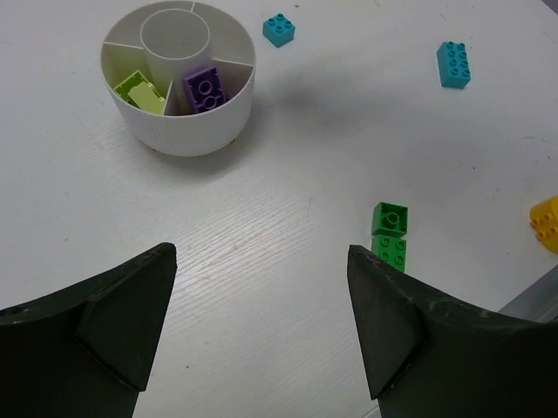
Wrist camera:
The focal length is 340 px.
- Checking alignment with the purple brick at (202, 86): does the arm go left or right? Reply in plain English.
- Relative to my fingers, the purple brick at (202, 86) is on my left.
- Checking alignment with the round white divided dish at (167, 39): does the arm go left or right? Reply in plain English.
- Relative to my fingers, the round white divided dish at (167, 39) is on my left.
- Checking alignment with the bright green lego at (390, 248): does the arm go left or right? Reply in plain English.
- Relative to my fingers, the bright green lego at (390, 248) is on my right.
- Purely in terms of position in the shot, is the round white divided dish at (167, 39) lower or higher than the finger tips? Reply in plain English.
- The round white divided dish at (167, 39) is higher in the shot.
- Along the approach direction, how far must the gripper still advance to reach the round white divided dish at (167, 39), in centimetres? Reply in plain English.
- For the fingertips to be even with the round white divided dish at (167, 39), the arm must advance 25.4 centimetres.
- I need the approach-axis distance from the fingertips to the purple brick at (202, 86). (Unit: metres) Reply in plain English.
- Counting only the direction the gripper points, the purple brick at (202, 86) is ahead of the jaw tips by 0.213 metres.
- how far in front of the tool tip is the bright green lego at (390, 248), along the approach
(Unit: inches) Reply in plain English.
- Moving straight along its axis, the tool tip reaches the level of the bright green lego at (390, 248) after 4.6 inches.
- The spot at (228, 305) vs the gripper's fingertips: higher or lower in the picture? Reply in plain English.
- The spot at (228, 305) is lower in the picture.
